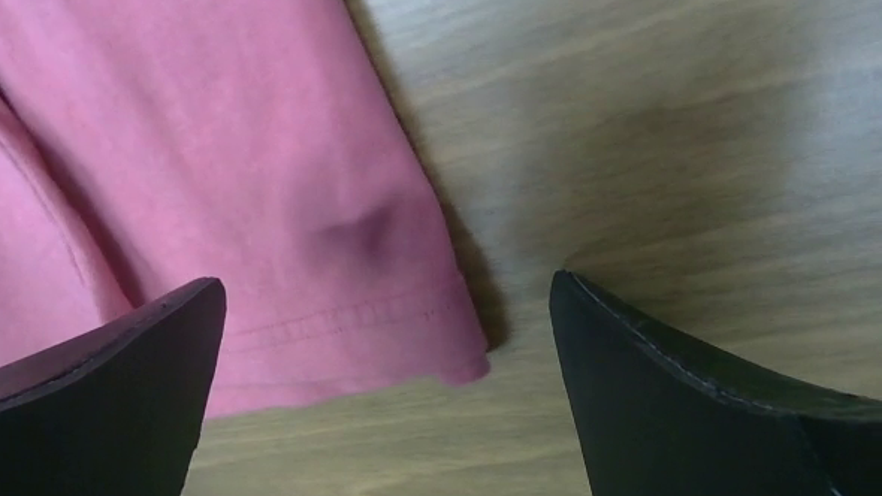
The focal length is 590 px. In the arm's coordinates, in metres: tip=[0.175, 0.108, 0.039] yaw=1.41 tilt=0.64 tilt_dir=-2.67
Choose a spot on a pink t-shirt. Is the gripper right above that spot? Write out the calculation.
Pink t-shirt: pixel (159, 111)
Going straight down, the gripper lands at: (413, 260)
Error right in the picture ≈ -0.084 m
Error up in the picture ≈ 0.036 m
Picture right, in the arm's axes = (cos(yaw), sin(yaw)) = (cos(1.41), sin(1.41)) = (0.160, 0.987)
Picture up, in the arm's axes = (-sin(yaw), cos(yaw)) = (-0.987, 0.160)
Move = error right × picture right + error up × picture up = -0.084 × (0.160, 0.987) + 0.036 × (-0.987, 0.160) = (-0.049, -0.077) m
Goal = tip + move = (0.175, 0.108) + (-0.049, -0.077) = (0.126, 0.031) m
Distance to move = √((-0.049)² + (-0.077)²) = 0.091 m
Lined up (within 0.02 m)? 0.091 ≥ 0.02, so no
